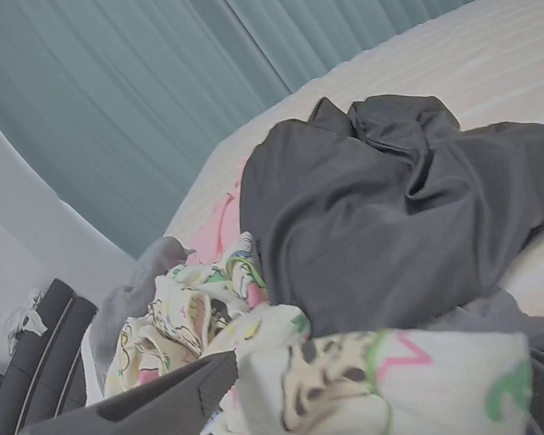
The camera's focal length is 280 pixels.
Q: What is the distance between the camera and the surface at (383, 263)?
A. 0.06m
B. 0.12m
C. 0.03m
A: B
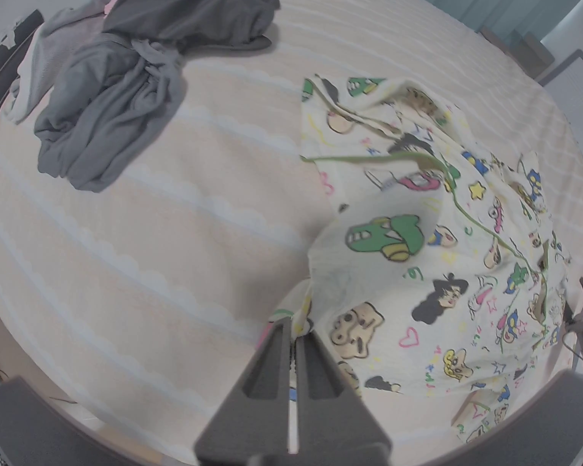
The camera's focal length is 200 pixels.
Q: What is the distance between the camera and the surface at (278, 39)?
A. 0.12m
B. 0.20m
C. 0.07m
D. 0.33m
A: B
